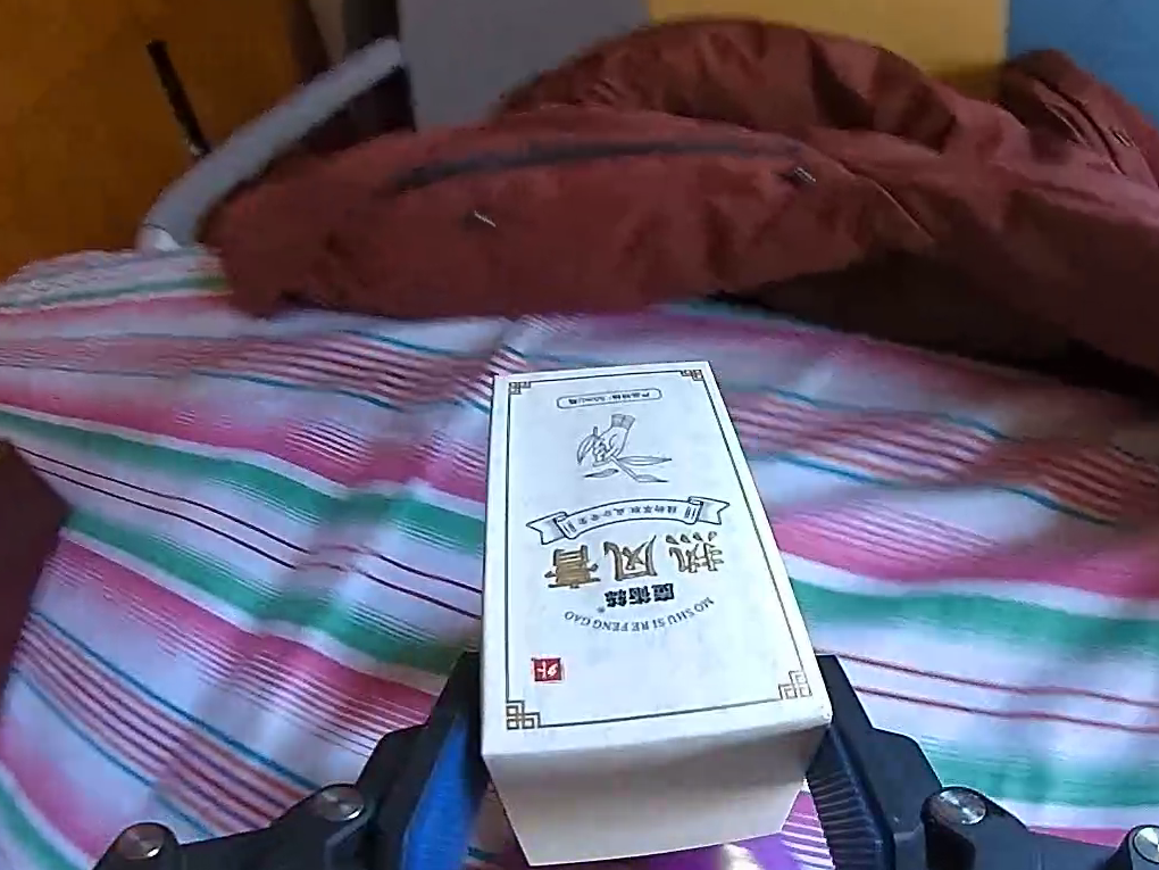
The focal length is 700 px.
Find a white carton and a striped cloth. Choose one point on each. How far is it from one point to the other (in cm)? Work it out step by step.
White carton: at (658, 711), depth ~ 9.2 cm
Striped cloth: at (1081, 593), depth ~ 17.7 cm
Offset in the image plane ~ 12.7 cm
Depth offset = 17.7 - 9.2 = 8.5 cm
Distance = sqrt(offset in the image plane**2 + depth offset**2) = sqrt(12.7**2 + 8.5**2) = 15.3 cm
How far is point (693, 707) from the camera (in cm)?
9.3
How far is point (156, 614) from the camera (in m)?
0.220
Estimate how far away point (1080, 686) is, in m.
0.164
